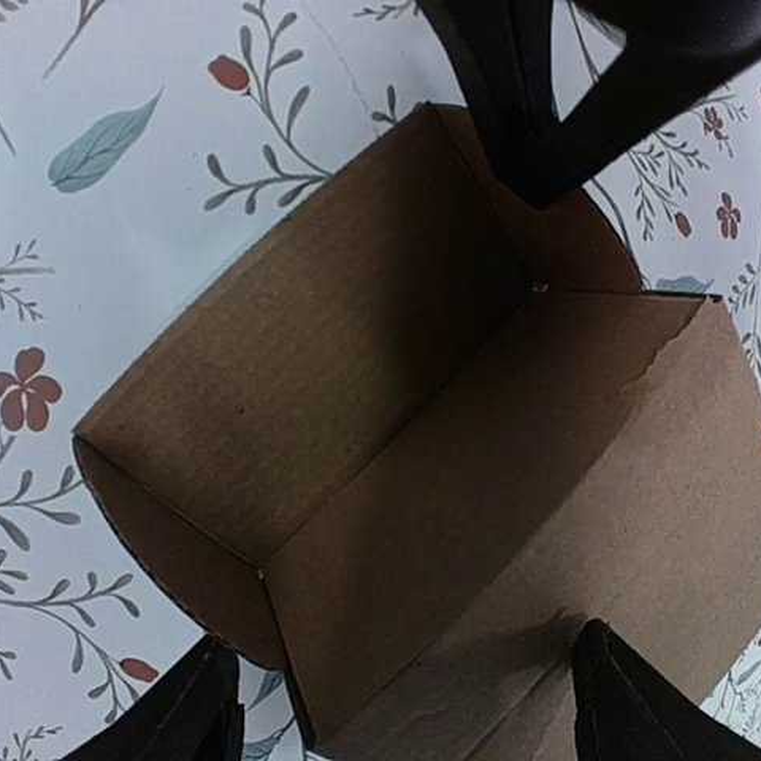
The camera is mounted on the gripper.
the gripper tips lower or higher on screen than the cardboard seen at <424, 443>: lower
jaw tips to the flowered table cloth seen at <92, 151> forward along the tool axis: 2 inches
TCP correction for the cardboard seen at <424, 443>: 0 inches right and 1 inch up
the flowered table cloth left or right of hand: left
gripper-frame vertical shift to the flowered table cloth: 4 inches up
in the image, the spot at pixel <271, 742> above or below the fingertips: below
